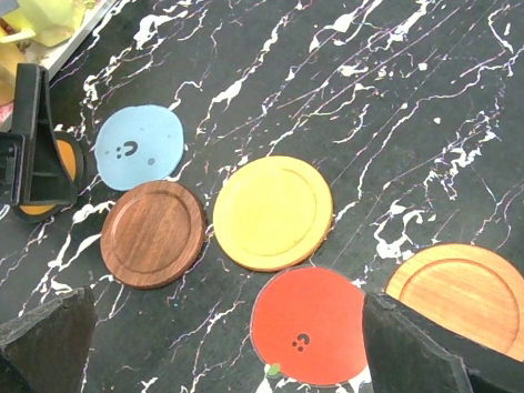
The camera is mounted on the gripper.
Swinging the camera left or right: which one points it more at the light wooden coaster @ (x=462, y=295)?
right
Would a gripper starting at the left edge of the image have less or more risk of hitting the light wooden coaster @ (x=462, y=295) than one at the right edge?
less
